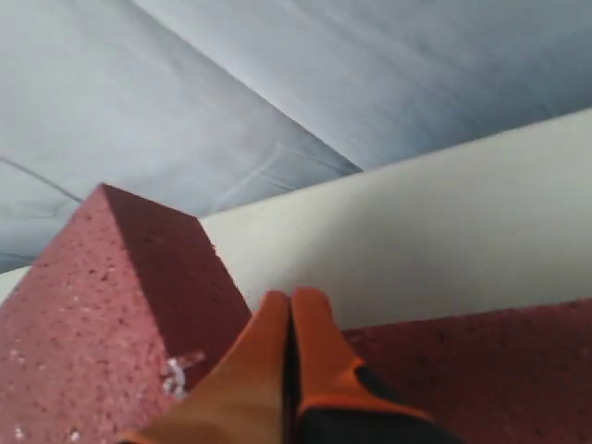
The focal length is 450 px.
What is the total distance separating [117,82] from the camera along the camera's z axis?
0.213 m

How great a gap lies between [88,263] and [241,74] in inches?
4.04

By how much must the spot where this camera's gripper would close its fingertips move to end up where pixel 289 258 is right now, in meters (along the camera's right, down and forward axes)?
(-0.002, -0.003, 0.113)

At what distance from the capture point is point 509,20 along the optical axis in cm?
17.1

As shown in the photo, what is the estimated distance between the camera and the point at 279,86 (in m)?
0.210

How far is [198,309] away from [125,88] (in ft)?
0.413

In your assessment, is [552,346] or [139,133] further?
[139,133]

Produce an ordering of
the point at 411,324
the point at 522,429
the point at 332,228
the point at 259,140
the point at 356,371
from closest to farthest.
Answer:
the point at 356,371
the point at 522,429
the point at 411,324
the point at 332,228
the point at 259,140

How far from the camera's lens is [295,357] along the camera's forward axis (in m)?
0.097

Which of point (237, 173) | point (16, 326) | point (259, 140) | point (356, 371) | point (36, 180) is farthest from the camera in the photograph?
point (36, 180)

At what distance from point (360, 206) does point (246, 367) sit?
15.3 cm

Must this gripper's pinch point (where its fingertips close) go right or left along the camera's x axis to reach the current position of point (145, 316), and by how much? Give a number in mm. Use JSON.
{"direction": "left", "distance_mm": 41}

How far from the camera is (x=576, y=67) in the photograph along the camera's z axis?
19.2cm

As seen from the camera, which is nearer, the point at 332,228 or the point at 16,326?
the point at 16,326

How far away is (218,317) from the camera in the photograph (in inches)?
5.66

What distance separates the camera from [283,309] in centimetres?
10.2

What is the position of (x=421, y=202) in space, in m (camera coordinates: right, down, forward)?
(0.057, 0.000, 0.206)

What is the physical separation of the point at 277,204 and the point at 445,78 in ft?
0.355

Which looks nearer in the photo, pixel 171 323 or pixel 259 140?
pixel 171 323

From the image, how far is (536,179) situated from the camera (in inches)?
7.14

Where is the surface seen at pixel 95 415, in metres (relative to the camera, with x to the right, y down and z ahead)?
(-0.054, 0.058, 0.124)

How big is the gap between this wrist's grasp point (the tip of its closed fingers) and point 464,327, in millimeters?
50

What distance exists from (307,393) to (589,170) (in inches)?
6.02

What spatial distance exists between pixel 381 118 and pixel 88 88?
0.143m

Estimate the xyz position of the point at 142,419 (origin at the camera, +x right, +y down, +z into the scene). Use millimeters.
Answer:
(-38, 54, 115)

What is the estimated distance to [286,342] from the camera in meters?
0.092

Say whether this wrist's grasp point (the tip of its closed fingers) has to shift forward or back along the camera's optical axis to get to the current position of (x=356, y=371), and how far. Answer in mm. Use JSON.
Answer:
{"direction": "back", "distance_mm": 41}
